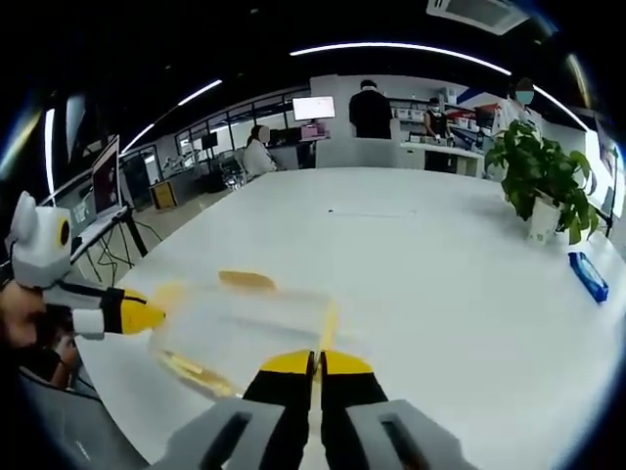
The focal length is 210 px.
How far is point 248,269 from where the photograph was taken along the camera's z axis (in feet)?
1.123

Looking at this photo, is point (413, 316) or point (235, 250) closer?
point (413, 316)

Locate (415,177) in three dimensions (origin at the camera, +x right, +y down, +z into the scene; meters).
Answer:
(0.433, -0.305, 0.773)

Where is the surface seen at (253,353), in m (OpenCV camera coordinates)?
(-0.068, 0.119, 0.204)

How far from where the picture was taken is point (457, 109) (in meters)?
2.713

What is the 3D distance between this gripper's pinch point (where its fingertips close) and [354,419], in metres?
0.081

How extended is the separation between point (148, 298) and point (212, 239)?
0.222m

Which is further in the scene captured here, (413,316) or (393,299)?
(393,299)

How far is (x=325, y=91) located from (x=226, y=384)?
4.652 m

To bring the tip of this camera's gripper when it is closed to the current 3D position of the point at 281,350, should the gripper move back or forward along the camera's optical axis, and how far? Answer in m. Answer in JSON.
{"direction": "forward", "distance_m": 0.079}

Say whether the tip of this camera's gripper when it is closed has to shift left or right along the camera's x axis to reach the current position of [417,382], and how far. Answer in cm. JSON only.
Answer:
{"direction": "right", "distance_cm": 8.8}

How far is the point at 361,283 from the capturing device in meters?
0.284

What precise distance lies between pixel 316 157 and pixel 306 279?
2.929ft

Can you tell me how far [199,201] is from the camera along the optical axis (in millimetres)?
3562

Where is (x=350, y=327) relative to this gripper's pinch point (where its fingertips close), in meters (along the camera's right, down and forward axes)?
(0.031, 0.036, 0.096)

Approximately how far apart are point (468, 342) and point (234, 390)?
0.839ft

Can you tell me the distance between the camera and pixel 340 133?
355.6cm

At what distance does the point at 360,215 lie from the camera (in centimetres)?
47.9

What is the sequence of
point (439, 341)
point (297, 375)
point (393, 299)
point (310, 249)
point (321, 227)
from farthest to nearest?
point (321, 227), point (310, 249), point (393, 299), point (439, 341), point (297, 375)

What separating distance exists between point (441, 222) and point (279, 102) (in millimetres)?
4995

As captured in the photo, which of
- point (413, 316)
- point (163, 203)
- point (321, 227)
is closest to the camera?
point (413, 316)

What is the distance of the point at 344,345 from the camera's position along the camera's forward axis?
0.669 feet

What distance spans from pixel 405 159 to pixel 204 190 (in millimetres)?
4089

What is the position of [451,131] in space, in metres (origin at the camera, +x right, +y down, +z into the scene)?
(2.677, -2.286, 2.877)

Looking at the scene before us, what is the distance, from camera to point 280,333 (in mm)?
227

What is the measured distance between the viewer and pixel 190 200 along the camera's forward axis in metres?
3.754

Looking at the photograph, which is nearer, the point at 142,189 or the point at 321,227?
the point at 321,227
